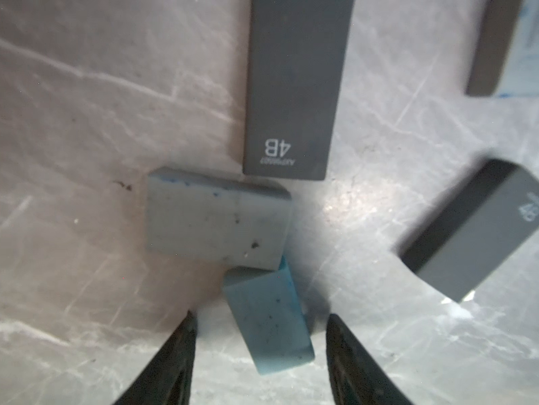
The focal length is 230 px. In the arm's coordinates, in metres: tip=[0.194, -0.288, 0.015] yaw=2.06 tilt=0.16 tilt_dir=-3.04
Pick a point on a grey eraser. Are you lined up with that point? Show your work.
Grey eraser: at (216, 220)
Spot straight below the gripper: (263, 327)
Offset right in the image ≈ -0.015 m
Offset up in the image ≈ 0.050 m
Image right, in the arm's axes = (cos(yaw), sin(yaw)) = (cos(2.06), sin(2.06)) = (-0.470, 0.883)
Image up, in the arm's axes = (-sin(yaw), cos(yaw)) = (-0.883, -0.470)
Move = offset right × image right + offset up × image up = -0.015 × (-0.470, 0.883) + 0.050 × (-0.883, -0.470) = (-0.037, -0.037) m
Goal = tip + move = (0.194, -0.288) + (-0.037, -0.037) = (0.157, -0.325) m
Distance to move = √((-0.037)² + (-0.037)²) = 0.052 m
Lined up (within 0.02 m)? 0.052 ≥ 0.02, so no
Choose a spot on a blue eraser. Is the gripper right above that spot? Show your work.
Blue eraser: at (269, 325)
Spot straight below the gripper: (263, 327)
Offset right in the image ≈ 0.002 m
Offset up in the image ≈ 0.008 m
Image right, in the arm's axes = (cos(yaw), sin(yaw)) = (cos(2.06), sin(2.06)) = (-0.470, 0.883)
Image up, in the arm's axes = (-sin(yaw), cos(yaw)) = (-0.883, -0.470)
Move = offset right × image right + offset up × image up = 0.002 × (-0.470, 0.883) + 0.008 × (-0.883, -0.470) = (-0.008, -0.002) m
Goal = tip + move = (0.194, -0.288) + (-0.008, -0.002) = (0.186, -0.290) m
Distance to move = √((-0.008)² + (-0.002)²) = 0.008 m
Lined up (within 0.02 m)? 0.008 < 0.02, so yes
